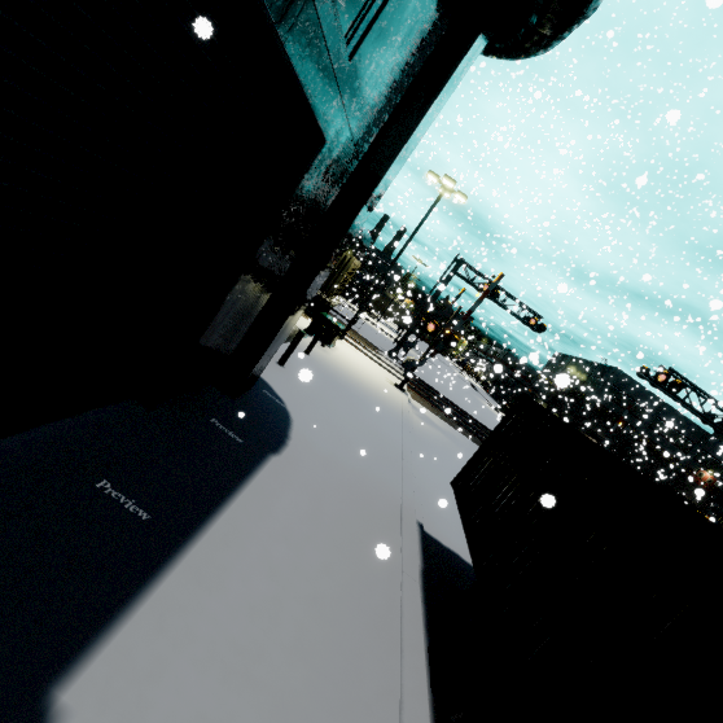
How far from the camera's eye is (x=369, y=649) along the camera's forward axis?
15.2ft

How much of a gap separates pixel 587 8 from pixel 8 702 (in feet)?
32.3

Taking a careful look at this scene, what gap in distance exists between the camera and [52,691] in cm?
264

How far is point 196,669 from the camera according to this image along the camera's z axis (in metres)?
3.30

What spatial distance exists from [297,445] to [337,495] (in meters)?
1.33

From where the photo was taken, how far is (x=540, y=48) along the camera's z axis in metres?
7.32

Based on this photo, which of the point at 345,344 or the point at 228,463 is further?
the point at 345,344

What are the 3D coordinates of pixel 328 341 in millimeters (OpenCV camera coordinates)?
(-1443, -835, 17992)

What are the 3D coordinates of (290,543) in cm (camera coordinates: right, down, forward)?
(-91, 236, 536)

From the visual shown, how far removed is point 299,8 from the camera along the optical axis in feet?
11.2

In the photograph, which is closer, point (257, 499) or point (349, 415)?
point (257, 499)

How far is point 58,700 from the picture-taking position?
103 inches

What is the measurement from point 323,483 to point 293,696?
3758 millimetres

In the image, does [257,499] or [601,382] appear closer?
[257,499]

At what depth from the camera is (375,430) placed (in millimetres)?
12088

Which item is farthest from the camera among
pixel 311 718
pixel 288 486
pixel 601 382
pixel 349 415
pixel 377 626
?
pixel 601 382

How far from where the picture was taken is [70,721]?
2.58 m

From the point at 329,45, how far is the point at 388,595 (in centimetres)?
660

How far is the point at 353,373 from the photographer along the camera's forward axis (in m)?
17.2

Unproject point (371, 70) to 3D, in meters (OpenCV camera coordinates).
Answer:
(0.12, -3.75, 5.34)

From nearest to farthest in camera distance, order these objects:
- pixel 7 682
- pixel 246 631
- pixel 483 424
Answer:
pixel 7 682
pixel 246 631
pixel 483 424

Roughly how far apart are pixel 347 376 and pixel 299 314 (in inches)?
310

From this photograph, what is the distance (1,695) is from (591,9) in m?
10.0
